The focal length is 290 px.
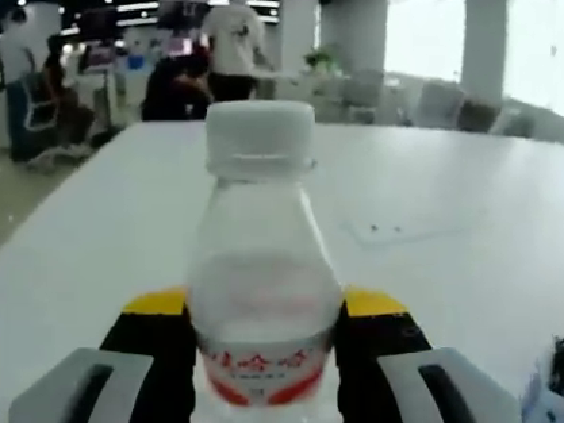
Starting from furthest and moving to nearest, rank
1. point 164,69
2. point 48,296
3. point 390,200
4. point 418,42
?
point 418,42
point 164,69
point 390,200
point 48,296

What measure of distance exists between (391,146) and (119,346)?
0.743 meters

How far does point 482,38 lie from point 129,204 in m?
3.256

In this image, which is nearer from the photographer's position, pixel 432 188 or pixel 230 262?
pixel 230 262

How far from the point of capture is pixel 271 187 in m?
0.078

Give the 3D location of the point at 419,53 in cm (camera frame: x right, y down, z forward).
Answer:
(187.6, -198.7, 304.2)

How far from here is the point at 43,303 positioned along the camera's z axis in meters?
0.186

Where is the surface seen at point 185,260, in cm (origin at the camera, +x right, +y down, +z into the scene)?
(-9.6, 5.2, 27.9)

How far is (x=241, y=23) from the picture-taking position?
1957 mm

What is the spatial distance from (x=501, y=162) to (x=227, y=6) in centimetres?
225.4

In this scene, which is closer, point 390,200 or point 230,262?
point 230,262

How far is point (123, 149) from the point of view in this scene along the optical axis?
0.556 m

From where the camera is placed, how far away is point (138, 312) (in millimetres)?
86

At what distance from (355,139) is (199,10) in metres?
2.711

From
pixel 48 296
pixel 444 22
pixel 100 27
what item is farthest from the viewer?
pixel 444 22

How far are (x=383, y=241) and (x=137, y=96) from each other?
426.5 centimetres

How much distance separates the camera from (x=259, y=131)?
0.071m

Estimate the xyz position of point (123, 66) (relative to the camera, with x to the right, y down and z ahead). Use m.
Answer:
(-2.290, -2.028, 3.296)

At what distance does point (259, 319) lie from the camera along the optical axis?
0.267ft

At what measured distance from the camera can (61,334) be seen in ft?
0.548

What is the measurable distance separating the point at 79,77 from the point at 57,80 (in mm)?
593

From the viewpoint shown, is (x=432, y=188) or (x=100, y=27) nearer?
(x=432, y=188)

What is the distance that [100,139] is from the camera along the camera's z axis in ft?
8.637
